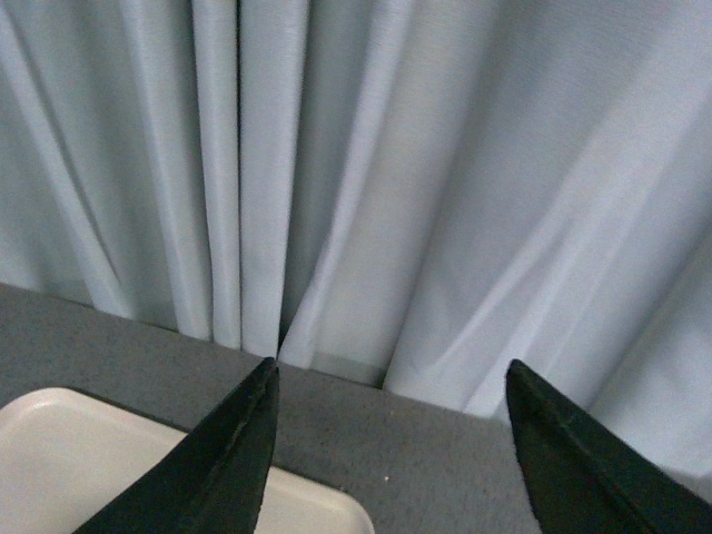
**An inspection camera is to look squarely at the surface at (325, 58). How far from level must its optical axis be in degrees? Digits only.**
4

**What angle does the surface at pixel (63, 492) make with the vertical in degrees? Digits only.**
88

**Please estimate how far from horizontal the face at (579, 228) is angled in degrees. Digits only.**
86

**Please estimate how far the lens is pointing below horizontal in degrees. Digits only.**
34

